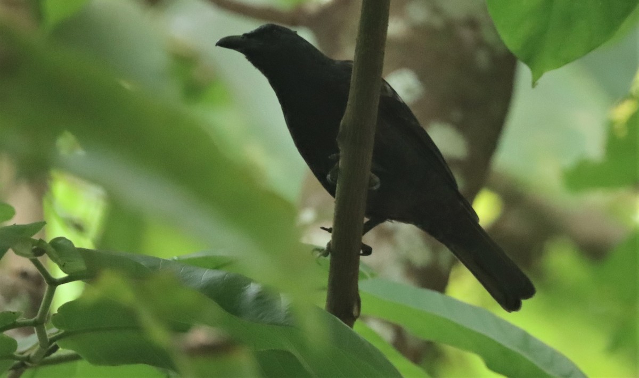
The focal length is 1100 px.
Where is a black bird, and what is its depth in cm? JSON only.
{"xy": [392, 154], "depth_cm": 59.7}
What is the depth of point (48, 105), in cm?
27.3
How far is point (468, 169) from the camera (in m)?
0.67
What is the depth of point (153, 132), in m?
0.27
